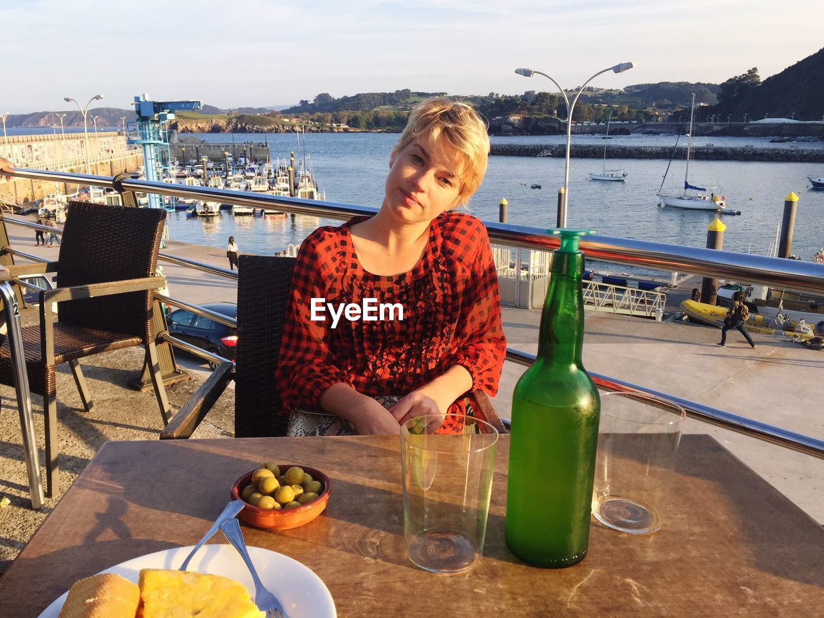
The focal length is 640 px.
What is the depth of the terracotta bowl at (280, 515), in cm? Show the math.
Edge pixels: (230, 498), (329, 478)
Real span ≈ 13.9 cm
Apparent span = sqrt((329 - 230)^2 + (498 - 478)^2) = 101 px
Distance = focal length * real span / apparent span = 640 * 13.9 / 101 = 88.1 cm
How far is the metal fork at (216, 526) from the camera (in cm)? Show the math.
Edge pixels: (240, 500), (184, 570)
Real span ≈ 11.6 cm
Apparent span = sqrt((240 - 184)^2 + (570 - 500)^2) = 90 px
Distance = focal length * real span / apparent span = 640 * 11.6 / 90 = 82.5 cm
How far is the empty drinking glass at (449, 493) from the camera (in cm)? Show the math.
Edge pixels: (449, 413), (449, 573)
Real span ≈ 20.2 cm
Apparent span = 573 - 413 = 160 px
Distance = focal length * real span / apparent span = 640 * 20.2 / 160 = 80.8 cm
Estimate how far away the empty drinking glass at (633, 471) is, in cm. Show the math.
Edge pixels: (643, 393), (632, 534)
Real span ≈ 19.6 cm
Apparent span = sqrt((643 - 632)^2 + (534 - 393)^2) = 141 px
Distance = focal length * real span / apparent span = 640 * 19.6 / 141 = 89.0 cm
